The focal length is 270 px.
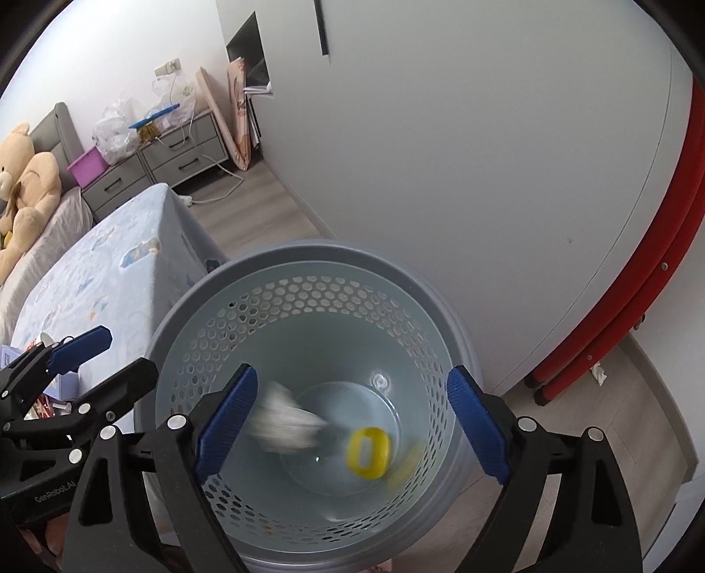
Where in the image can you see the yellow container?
(368, 452)

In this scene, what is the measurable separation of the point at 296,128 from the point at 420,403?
0.802m

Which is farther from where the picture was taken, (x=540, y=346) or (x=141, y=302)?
(x=540, y=346)

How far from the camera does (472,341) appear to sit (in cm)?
16.5

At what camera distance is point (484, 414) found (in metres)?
0.077

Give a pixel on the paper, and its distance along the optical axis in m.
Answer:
(284, 423), 0.299 m

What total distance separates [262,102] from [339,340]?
1114 mm

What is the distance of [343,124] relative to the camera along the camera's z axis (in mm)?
451

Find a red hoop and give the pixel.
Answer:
(661,282)

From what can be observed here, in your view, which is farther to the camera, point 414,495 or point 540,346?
point 540,346

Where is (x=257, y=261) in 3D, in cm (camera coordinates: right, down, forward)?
(-9.0, -3.2, 24.2)

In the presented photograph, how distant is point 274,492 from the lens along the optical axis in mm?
240

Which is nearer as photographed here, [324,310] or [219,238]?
[324,310]

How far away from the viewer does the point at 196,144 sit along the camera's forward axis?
117.2 cm

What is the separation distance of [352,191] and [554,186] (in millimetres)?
460

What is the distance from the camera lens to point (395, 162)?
37.9 cm

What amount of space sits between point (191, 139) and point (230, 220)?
24.49 inches

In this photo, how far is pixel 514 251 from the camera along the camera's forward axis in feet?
0.840

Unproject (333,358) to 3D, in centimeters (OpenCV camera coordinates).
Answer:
(-2.6, 8.3, 35.1)

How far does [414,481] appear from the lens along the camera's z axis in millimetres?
165
